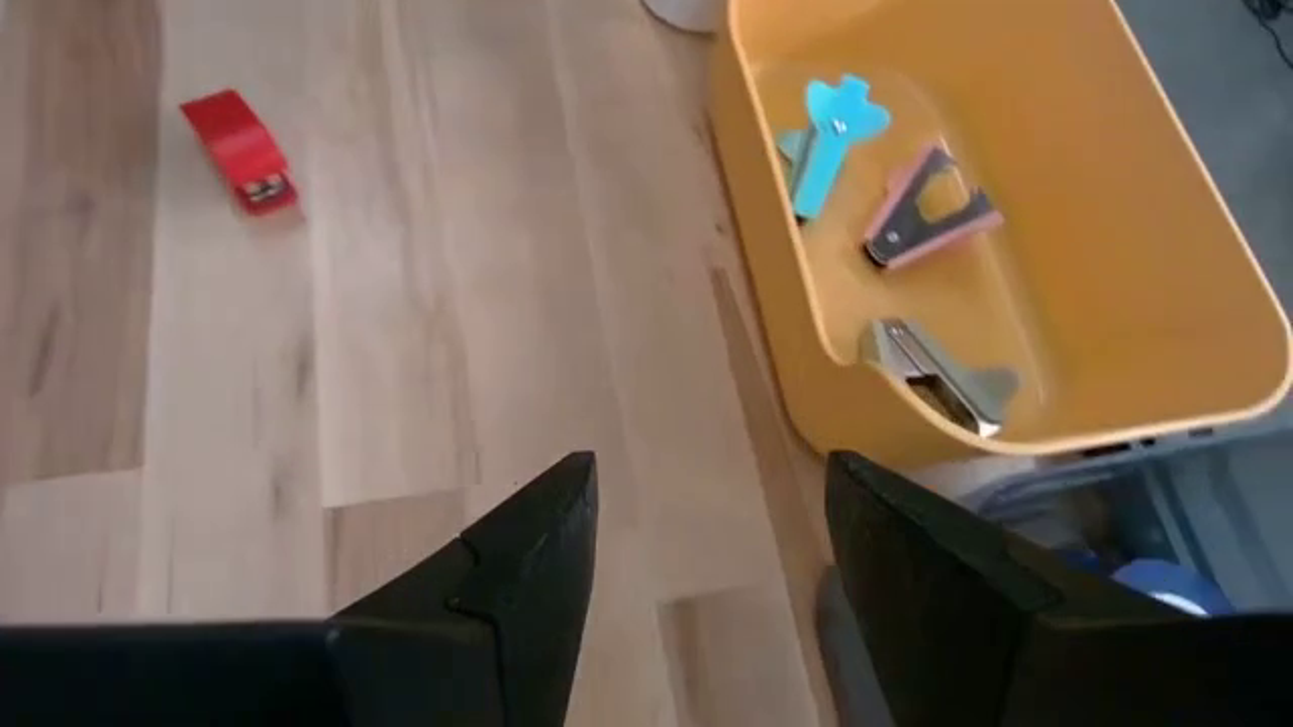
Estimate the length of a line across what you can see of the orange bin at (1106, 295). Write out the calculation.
Physical size ≈ 15.2 cm
Opposite edges: (742, 239), (1221, 200)
Size in pixels = √((1221 - 742)² + (239 - 200)²) = 481 px
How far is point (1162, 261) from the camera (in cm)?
22.0
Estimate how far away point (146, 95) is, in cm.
21.4
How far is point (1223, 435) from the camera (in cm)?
16.8
